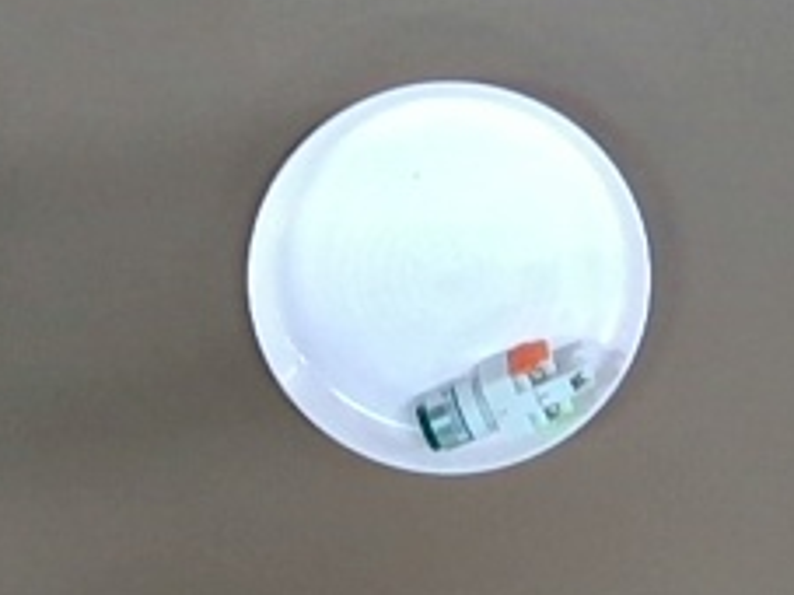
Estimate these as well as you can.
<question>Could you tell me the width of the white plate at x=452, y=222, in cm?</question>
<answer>18.4 cm</answer>
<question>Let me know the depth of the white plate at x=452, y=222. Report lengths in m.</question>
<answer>0.630 m</answer>
